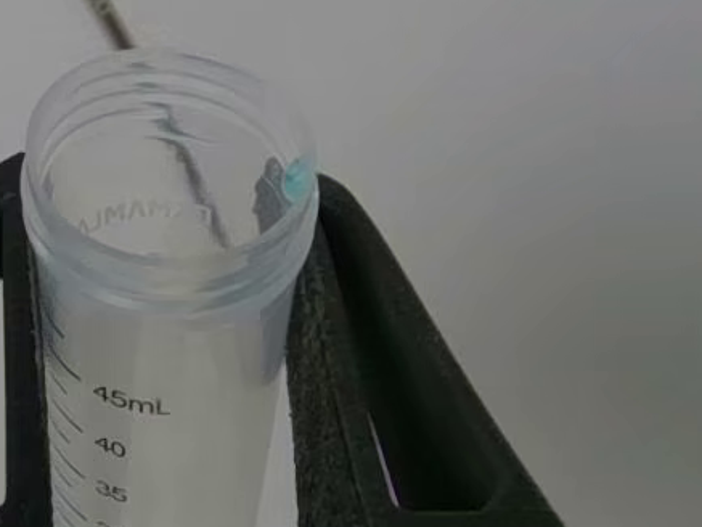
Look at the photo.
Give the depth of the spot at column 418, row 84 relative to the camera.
That's 296 mm.
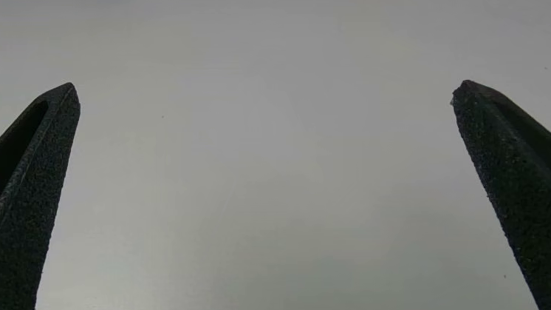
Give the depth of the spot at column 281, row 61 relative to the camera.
That's 365 mm.
